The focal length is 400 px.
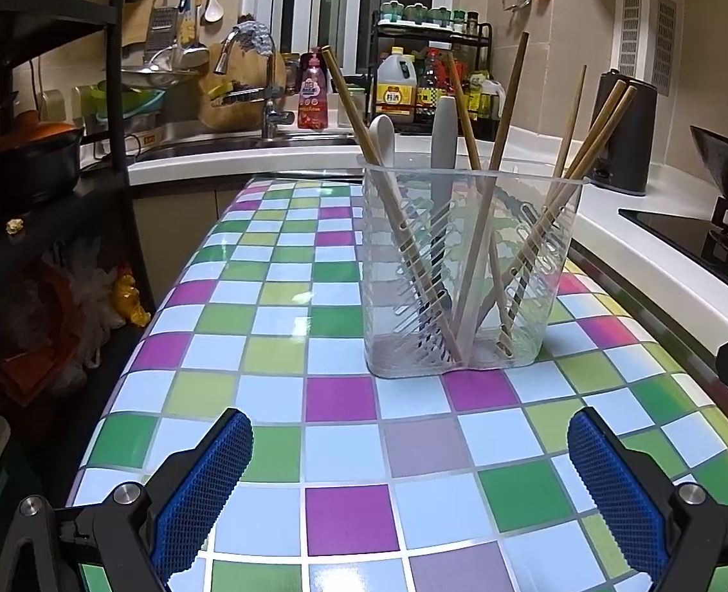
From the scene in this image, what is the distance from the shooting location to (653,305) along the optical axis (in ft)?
1.152

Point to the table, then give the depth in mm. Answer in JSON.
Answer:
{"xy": [347, 517], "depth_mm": 189}

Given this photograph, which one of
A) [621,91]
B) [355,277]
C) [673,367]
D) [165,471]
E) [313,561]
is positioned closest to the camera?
[165,471]

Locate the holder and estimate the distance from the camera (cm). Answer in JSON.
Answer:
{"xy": [471, 273], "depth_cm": 25.4}

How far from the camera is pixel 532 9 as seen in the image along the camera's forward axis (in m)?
0.834

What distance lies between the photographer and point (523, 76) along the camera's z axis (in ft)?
3.138

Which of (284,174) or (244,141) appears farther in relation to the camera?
(244,141)

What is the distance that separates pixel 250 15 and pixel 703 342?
5.065 feet

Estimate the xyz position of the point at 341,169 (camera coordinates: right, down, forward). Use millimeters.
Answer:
(-53, -271, 822)

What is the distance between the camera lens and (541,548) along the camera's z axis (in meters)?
0.162

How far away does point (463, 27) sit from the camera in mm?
1080

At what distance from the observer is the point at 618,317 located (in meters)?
0.346

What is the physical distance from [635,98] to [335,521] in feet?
2.698

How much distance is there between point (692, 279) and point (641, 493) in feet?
1.312

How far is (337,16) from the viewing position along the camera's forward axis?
119.7 cm

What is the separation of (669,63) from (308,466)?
3.980 ft

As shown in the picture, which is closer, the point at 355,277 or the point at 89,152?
the point at 355,277

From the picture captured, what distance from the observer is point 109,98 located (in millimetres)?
638

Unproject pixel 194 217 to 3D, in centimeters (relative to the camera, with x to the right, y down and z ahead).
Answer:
(-39.5, -17.9, 84.4)
